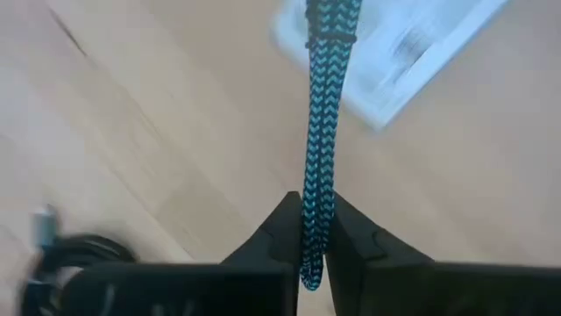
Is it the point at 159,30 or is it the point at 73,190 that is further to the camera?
the point at 73,190

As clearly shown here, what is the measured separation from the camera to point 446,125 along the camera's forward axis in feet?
0.543

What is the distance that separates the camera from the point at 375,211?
0.176 metres

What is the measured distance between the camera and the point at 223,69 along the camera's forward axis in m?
0.177

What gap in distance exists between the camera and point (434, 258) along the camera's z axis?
0.574 feet

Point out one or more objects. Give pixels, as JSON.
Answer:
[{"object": "teal braided cord", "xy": [320, 105]}]

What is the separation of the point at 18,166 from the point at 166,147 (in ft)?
0.377

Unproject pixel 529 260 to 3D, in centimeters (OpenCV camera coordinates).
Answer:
(14.9, 6.2, 16.8)

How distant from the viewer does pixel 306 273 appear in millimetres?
85

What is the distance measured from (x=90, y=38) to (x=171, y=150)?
0.091 meters

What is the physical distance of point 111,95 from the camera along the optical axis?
0.617 ft

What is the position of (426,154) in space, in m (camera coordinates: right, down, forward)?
(0.087, -0.001, 0.169)

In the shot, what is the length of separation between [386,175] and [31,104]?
0.800 feet

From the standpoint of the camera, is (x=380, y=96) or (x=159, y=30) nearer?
(x=380, y=96)

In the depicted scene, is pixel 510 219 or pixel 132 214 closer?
pixel 510 219

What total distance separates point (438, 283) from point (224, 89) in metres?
0.163

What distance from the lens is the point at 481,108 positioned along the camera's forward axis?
0.532ft

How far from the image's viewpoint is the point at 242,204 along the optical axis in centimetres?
18.6
